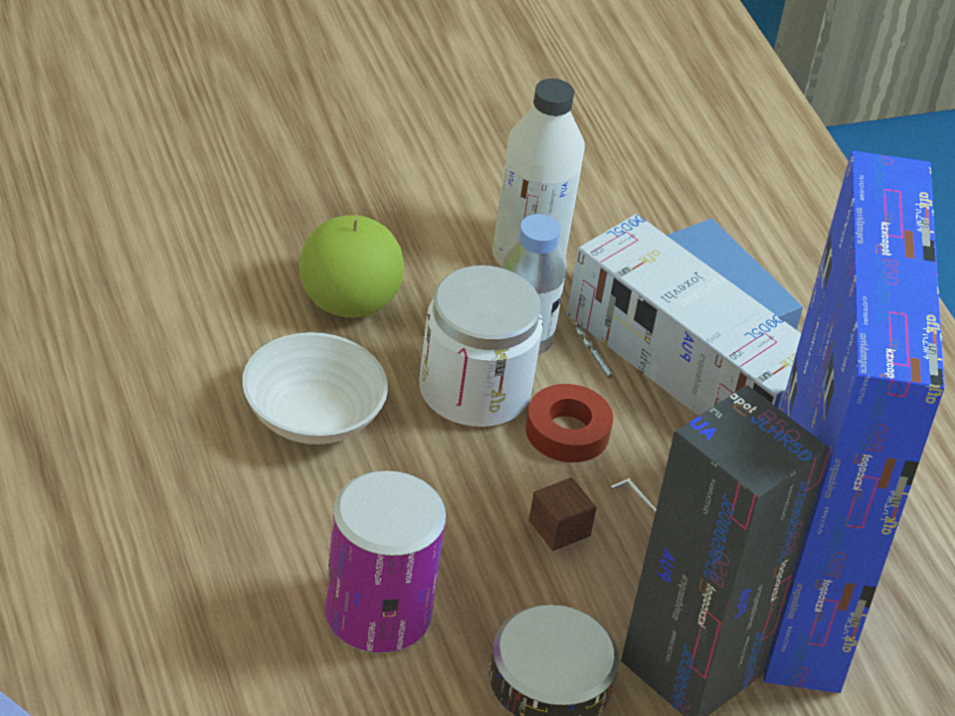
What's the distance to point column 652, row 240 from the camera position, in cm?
~185 cm
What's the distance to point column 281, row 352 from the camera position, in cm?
~179 cm
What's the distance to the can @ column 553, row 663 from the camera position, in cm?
~159 cm
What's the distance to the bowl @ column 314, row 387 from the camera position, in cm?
~180 cm
